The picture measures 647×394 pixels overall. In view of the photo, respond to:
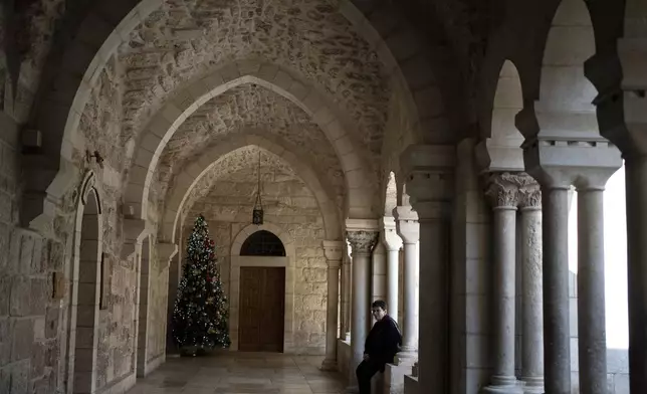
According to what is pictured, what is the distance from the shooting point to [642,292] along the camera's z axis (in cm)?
262

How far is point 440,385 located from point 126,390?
4604 millimetres

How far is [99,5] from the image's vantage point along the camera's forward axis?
5109 mm

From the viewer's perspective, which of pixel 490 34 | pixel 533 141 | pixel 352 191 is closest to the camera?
pixel 533 141

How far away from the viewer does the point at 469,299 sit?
4.69m

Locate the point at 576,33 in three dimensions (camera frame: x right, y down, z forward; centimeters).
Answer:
(114, -74, 348)

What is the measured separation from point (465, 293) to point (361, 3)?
6.81 feet

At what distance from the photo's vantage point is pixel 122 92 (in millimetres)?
7688

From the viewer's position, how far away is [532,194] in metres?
4.57

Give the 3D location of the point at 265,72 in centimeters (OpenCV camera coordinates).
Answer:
(-64, -138, 859)

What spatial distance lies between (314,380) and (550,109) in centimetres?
675

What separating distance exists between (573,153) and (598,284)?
65 cm

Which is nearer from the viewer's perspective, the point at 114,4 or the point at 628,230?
the point at 628,230

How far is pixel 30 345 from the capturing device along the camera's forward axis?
16.7ft

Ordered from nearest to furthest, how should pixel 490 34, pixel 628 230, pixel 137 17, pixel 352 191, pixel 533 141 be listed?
pixel 628 230 < pixel 533 141 < pixel 490 34 < pixel 137 17 < pixel 352 191

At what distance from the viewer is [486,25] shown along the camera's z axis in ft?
14.8

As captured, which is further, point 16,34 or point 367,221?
point 367,221

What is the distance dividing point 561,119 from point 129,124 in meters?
5.29

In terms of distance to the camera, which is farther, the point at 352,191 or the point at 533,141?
the point at 352,191

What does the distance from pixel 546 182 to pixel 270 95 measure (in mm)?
6586

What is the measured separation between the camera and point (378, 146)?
8539 millimetres

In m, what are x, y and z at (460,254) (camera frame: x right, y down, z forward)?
(0.85, 0.36, 4.80)

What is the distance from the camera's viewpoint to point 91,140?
6723mm
